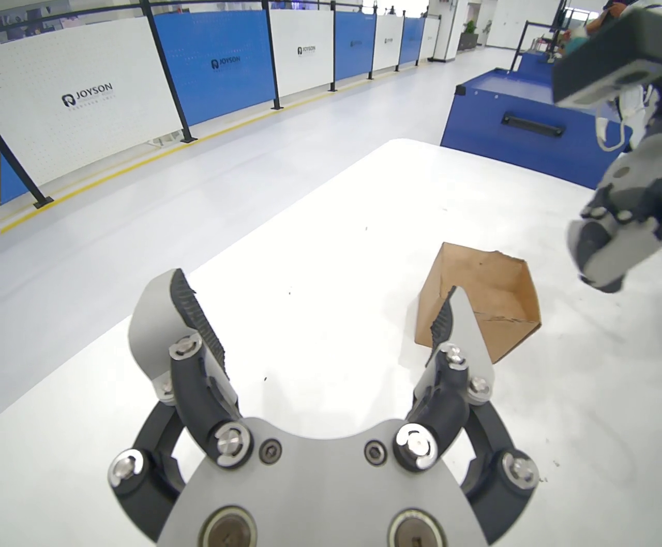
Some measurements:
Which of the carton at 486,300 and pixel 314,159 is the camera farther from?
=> pixel 314,159
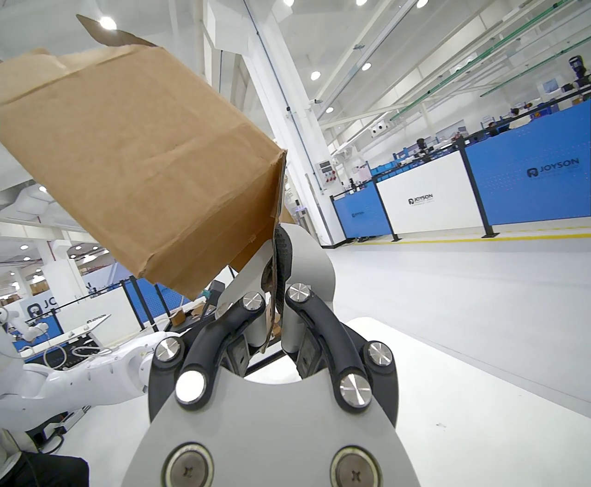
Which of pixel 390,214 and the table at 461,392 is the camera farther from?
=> pixel 390,214
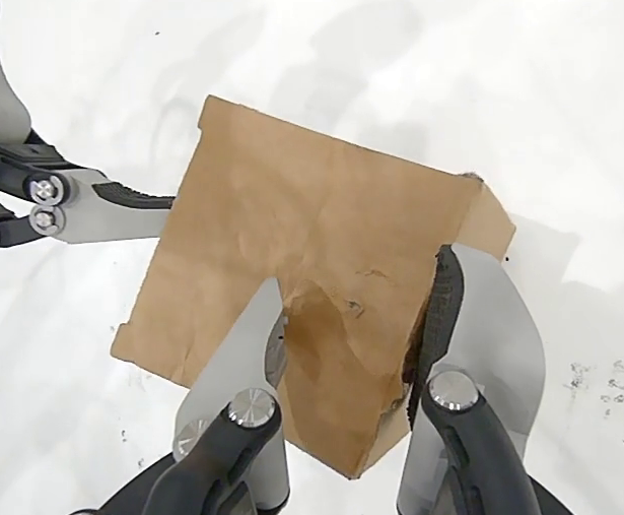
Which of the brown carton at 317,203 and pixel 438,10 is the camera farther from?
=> pixel 438,10
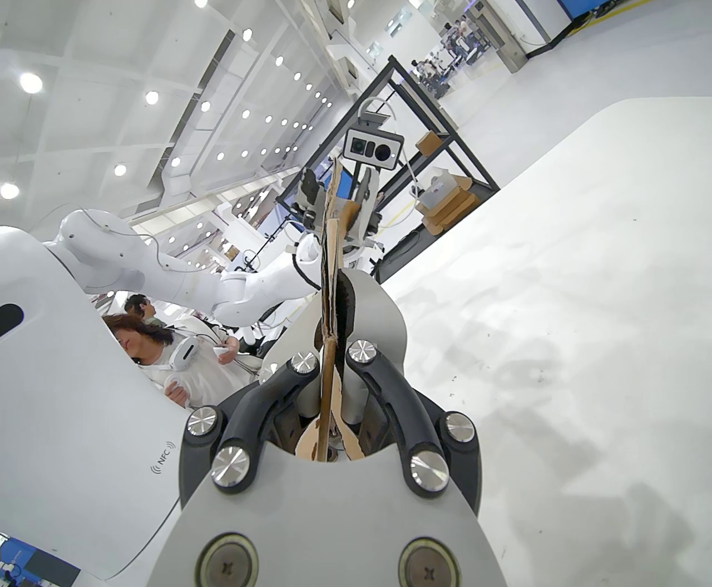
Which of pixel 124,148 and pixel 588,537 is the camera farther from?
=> pixel 124,148
